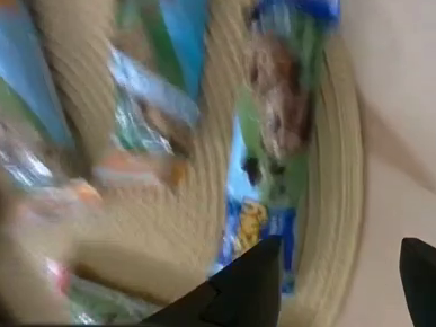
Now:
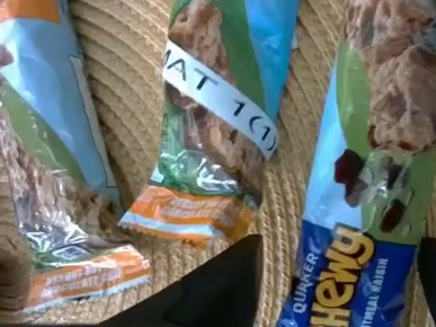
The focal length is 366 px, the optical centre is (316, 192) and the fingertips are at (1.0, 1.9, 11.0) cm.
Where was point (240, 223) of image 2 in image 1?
[175, 171]
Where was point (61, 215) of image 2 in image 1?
[30, 156]
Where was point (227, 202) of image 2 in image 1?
[165, 158]
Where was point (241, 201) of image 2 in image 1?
[175, 157]
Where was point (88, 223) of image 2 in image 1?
[52, 163]
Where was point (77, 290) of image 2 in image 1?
[45, 207]
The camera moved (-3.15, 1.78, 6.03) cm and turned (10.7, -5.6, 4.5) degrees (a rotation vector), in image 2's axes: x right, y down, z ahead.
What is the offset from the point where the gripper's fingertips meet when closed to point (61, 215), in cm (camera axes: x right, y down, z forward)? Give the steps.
Same point in image 1: (30, 156)
Lens distortion: small
Corrected for the turn = (30, 156) rotated by (-10.7, 5.6, -4.5) degrees = (83, 244)
Parallax in y = 244 − 215 = 29 px
Pixels from centre = 244 − 192 = 52 px
Depth = (focal length × move down − pixels from centre × move ahead) ÷ parallax = (366 × 1.78 − 52 × 6.03) ÷ 29 = (651.48 − 313.56) ÷ 29 = 337.92 ÷ 29 = 11.7 cm
Right of the camera = (x − centre x) × depth ÷ focal length = (61 − 316) × 11.7 ÷ 366 = -8.2 cm
Down from the camera = (y − centre y) × depth ÷ focal length = (215 − 192) × 11.7 ÷ 366 = 0.7 cm
Offset = (right, down, depth) − fingertips = (-8.2, 0.7, 11.7) − (1.0, 1.9, 11.0) = (-9.2, -1.2, 0.7) cm
Between the fingers? no
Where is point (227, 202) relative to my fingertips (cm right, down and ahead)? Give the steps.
Same point in image 1: (165, 158)
Lens distortion: small
Corrected for the turn = (165, 158) rotated by (-10.7, 5.6, -4.5) degrees = (206, 237)
Parallax in y = 237 − 202 = 35 px
Pixels from centre = 237 − 192 = 45 px
Depth = (focal length × move down − pixels from centre × move ahead) ÷ parallax = (366 × 1.78 − 45 × 6.03) ÷ 35 = (651.48 − 271.35) ÷ 35 = 380.13 ÷ 35 = 10.9 cm
Right of the camera = (x − centre x) × depth ÷ focal length = (227 − 316) × 10.9 ÷ 366 = -2.7 cm
Down from the camera = (y − centre y) × depth ÷ focal length = (202 − 192) × 10.9 ÷ 366 = 0.3 cm
Offset = (right, down, depth) − fingertips = (-2.7, 0.3, 10.9) − (1.0, 1.9, 11.0) = (-3.7, -1.6, -0.1) cm
Between the fingers? maybe
